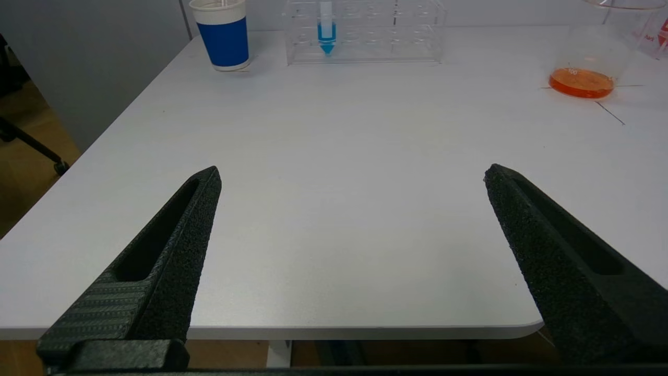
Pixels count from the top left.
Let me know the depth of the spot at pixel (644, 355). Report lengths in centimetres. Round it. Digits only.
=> 6
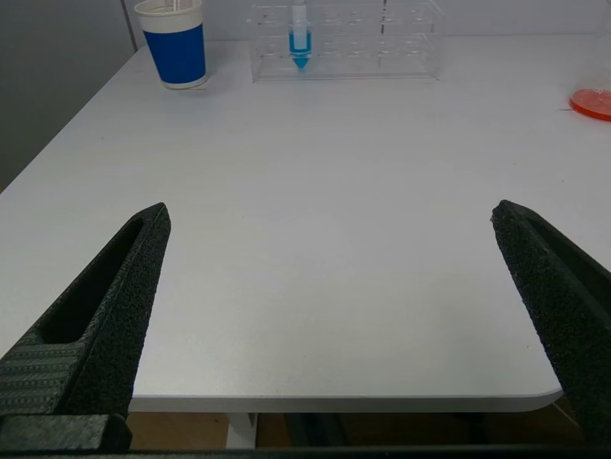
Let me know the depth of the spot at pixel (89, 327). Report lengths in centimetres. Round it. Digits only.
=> 8
